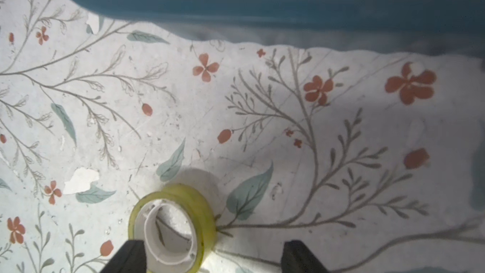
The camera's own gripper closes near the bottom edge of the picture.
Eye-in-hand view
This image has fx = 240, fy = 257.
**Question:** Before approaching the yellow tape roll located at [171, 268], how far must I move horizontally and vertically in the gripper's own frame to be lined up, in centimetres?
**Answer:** Left: 2.2 centimetres, down: 3.4 centimetres

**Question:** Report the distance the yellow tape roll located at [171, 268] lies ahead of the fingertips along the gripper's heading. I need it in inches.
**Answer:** ~0.7 inches

